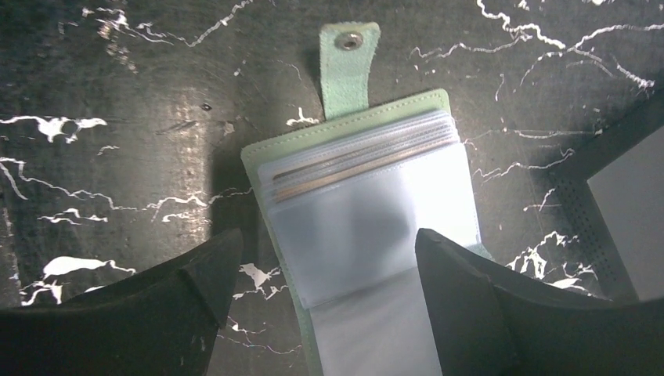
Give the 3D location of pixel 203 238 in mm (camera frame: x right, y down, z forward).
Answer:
(-63, 23, 165)

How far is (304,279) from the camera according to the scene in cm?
16.1

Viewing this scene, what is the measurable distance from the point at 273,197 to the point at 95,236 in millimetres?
86

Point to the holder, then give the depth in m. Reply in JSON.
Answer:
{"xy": [360, 204], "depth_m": 0.155}

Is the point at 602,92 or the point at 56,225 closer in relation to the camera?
the point at 56,225

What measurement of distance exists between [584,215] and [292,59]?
173 mm

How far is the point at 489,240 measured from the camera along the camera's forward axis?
0.19 meters

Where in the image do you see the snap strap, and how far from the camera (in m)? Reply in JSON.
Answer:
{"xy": [349, 70], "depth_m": 0.143}

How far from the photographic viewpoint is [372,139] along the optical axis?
0.512 ft

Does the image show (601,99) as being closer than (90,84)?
No

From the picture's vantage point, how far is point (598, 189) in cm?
16.6

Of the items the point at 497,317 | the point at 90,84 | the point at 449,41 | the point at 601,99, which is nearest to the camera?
the point at 497,317

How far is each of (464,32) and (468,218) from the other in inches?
3.58

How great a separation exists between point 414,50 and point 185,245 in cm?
14.5

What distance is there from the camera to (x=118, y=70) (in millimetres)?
144

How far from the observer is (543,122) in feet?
0.60

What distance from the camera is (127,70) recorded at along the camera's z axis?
144 millimetres

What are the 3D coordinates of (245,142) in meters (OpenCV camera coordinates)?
(-0.041, -0.023, 0.159)

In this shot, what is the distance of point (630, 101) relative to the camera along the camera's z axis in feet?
0.62
